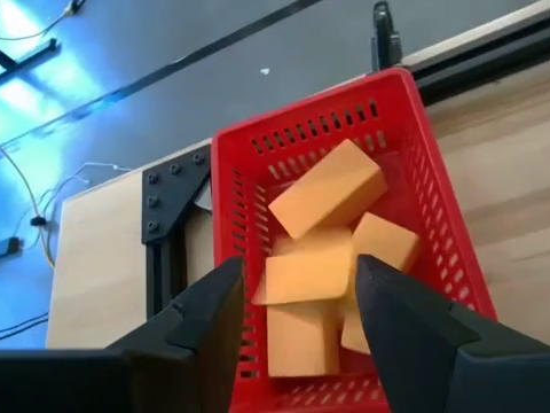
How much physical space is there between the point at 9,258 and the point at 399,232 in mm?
1876

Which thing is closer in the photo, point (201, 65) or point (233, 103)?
point (233, 103)

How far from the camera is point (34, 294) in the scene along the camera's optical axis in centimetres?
143.8

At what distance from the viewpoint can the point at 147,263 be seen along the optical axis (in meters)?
0.24

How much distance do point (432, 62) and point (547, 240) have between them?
4.83 inches

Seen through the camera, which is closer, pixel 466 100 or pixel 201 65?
pixel 466 100

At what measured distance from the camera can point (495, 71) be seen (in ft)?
0.72

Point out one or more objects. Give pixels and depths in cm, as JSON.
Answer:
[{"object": "red tray", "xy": [452, 247], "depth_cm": 15.1}, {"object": "orange blocks", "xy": [325, 195], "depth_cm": 20.3}]

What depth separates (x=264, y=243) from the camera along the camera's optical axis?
0.22 m

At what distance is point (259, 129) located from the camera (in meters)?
0.21

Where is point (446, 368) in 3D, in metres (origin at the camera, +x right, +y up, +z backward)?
(0.029, -0.027, -0.062)

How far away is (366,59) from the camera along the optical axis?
138.3 centimetres

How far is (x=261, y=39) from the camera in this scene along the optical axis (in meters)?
1.64

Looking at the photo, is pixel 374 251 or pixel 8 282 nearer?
pixel 374 251

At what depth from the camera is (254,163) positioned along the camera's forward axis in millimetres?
230

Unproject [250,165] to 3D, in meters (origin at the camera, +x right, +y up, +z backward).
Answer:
(-0.015, 0.025, -0.230)

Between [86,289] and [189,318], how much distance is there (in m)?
0.26

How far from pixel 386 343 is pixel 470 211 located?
14.5 centimetres
